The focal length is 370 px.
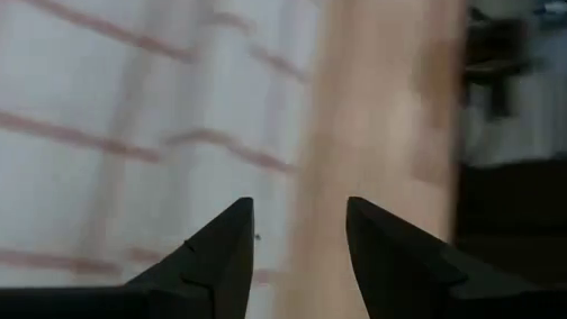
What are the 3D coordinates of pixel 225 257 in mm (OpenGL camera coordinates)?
(-11, -18, -68)

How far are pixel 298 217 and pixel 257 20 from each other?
0.133 m

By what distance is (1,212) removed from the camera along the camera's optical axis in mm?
154

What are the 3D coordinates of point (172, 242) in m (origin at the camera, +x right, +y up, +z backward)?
(-0.059, -0.044, -0.192)

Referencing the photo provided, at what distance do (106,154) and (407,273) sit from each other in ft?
0.522

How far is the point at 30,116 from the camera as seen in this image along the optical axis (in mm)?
164

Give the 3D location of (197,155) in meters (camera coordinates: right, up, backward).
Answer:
(-0.049, 0.002, -0.206)

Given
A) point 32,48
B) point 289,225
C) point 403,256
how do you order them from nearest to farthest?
point 403,256 < point 32,48 < point 289,225

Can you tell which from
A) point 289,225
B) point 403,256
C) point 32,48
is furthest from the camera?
point 289,225

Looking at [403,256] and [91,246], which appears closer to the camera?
[403,256]

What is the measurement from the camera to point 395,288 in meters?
0.077

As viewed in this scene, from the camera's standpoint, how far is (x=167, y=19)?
0.678 ft

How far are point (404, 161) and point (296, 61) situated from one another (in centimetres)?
12.3

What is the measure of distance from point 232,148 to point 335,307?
12.6cm

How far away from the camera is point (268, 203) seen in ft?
0.745

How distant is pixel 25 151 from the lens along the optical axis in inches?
6.35

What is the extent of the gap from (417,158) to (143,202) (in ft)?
0.736

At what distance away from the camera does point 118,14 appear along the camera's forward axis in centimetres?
19.1

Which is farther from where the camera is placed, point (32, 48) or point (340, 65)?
point (340, 65)

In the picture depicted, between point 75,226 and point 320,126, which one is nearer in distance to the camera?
point 75,226

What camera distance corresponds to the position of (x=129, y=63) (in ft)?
0.628

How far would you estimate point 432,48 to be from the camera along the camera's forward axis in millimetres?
347

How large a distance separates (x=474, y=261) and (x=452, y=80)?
1.080ft
